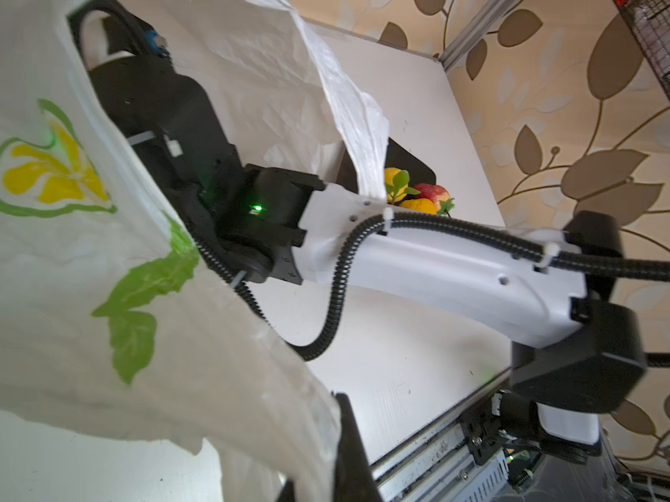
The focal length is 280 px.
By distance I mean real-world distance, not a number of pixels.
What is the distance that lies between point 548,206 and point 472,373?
433mm

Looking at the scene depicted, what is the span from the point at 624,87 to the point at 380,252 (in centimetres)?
68.8

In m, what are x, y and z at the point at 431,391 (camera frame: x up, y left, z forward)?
(-0.204, -0.149, 0.433)

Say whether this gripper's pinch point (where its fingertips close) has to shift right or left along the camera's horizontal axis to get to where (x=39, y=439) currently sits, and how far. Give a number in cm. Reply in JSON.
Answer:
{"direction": "left", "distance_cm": 24.6}

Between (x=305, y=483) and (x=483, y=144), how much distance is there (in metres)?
0.874

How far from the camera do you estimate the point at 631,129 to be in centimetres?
53.1

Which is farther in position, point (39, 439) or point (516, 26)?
point (516, 26)

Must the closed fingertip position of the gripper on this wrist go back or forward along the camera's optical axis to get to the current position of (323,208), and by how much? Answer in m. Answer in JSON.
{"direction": "forward", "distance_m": 0.107}

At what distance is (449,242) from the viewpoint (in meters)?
0.177

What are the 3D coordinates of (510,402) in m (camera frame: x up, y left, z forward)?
(-0.223, -0.276, 0.442)

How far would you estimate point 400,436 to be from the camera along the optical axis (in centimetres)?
38.6

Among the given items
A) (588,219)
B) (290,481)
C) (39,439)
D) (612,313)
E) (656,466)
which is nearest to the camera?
(290,481)

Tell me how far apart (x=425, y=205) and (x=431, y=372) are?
0.818 feet

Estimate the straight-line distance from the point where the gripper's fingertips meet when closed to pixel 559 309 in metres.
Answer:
0.140

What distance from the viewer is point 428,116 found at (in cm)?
65.7

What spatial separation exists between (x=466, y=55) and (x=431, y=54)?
0.318 ft

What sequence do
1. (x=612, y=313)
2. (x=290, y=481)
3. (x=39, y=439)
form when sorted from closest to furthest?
(x=290, y=481) < (x=612, y=313) < (x=39, y=439)

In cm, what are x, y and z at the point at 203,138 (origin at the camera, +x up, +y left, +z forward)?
(6.4, 8.0, 17.0)

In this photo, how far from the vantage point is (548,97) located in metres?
0.631

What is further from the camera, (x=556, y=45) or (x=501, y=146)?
(x=501, y=146)

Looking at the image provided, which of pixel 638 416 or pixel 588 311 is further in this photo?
pixel 638 416

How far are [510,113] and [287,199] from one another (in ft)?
2.418

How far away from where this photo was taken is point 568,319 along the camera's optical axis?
0.153m

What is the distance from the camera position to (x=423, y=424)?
1.341 feet

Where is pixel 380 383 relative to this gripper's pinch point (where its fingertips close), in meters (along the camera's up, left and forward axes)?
(-0.124, -0.065, 0.301)

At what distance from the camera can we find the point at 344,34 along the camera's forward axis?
0.600 metres

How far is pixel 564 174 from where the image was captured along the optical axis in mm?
625
